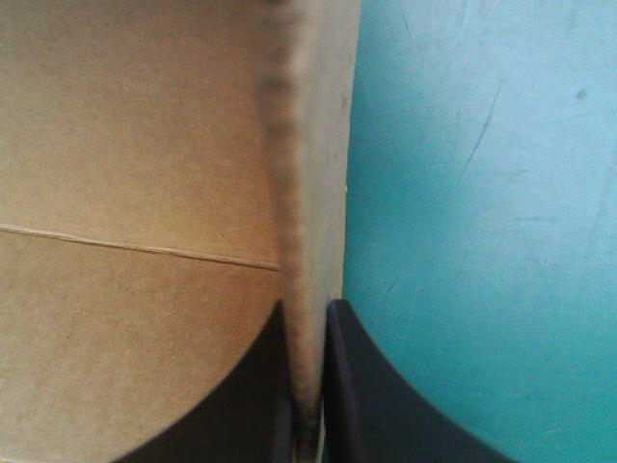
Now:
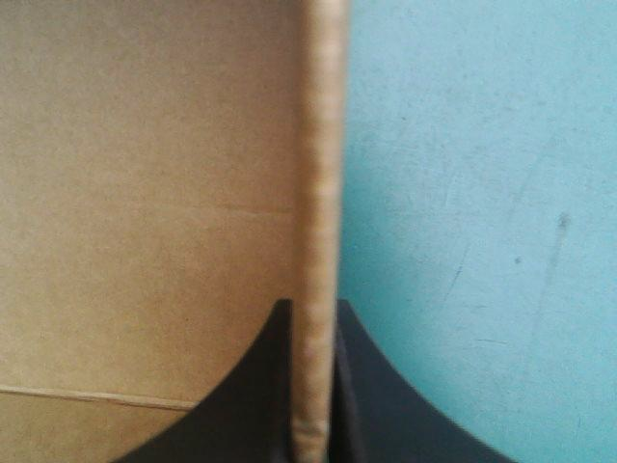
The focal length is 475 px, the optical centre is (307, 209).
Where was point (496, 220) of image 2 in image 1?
[546, 33]
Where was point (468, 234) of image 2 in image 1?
[500, 63]
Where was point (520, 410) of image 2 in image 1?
[577, 307]
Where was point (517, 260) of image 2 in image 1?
[580, 95]
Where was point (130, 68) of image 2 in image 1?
out of view
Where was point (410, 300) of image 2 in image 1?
[415, 175]
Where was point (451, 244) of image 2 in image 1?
[474, 83]
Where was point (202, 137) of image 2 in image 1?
out of view
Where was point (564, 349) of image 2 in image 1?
out of view
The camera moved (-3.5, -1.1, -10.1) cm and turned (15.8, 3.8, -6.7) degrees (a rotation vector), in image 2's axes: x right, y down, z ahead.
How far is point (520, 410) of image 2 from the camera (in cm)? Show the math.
Same point in image 1: (577, 307)
Lens distortion: small
Without the rotation = (577, 307) rotated by (-15.8, -3.8, 6.7) degrees = (542, 482)
Parallax in y = 482 − 410 = 72 px
Pixels from centre = 482 − 209 = 273 px
Depth = (focal length × move down − pixels from centre × move ahead) ÷ parallax = (475 × (-1.1) − 273 × (-10.1)) ÷ 72 = (-522.5 − (-2757.3)) ÷ 72 = 2234.8 ÷ 72 = 31.0 cm
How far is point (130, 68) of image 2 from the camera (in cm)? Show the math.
Same point in image 1: out of view, so can't triangulate
Depth by eye ≈ 14.9 cm
